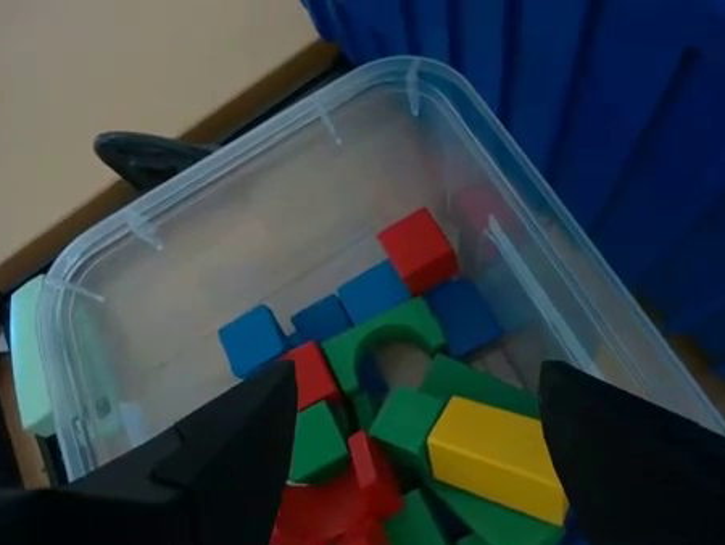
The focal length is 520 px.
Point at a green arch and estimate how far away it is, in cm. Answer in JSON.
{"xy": [397, 331], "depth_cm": 28.7}
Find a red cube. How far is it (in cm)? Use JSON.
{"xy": [418, 249], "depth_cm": 27.1}
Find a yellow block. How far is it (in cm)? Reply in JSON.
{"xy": [493, 452], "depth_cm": 22.2}
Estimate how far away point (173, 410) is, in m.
0.33
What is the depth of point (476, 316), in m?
0.28
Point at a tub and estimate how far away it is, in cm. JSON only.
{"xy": [115, 258], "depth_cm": 21.0}
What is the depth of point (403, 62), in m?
0.20
